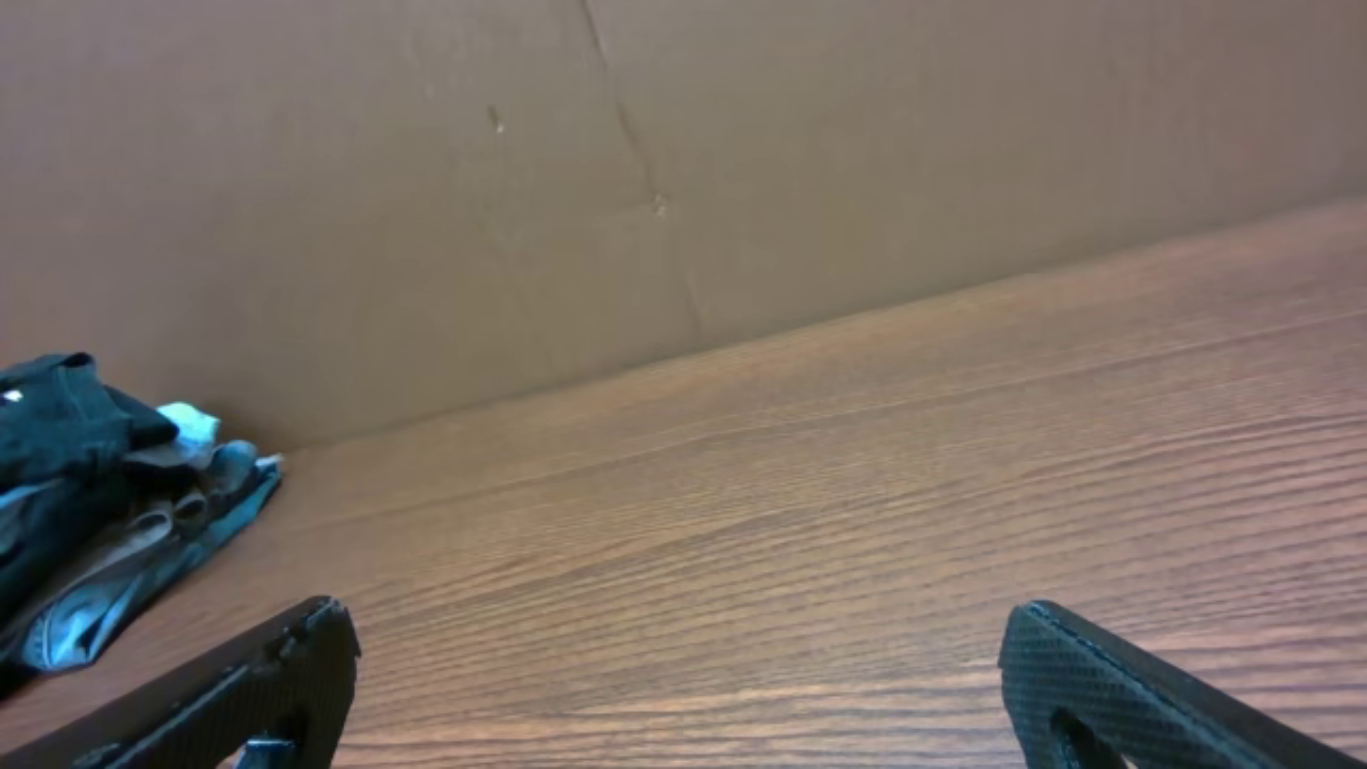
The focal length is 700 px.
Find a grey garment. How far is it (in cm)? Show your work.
Location: (154, 547)
Edge pixels: (112, 528), (166, 589)
Span in pixels = √((166 - 112)² + (589 - 528)²) = 81 px
Real span ≈ 6.6 cm
Depth = focal length · real span / span in pixels = 700 · 6.6 / 81 = 57.0 cm
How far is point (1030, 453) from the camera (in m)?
0.384
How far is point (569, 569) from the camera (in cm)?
42.3
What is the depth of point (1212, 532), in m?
0.303
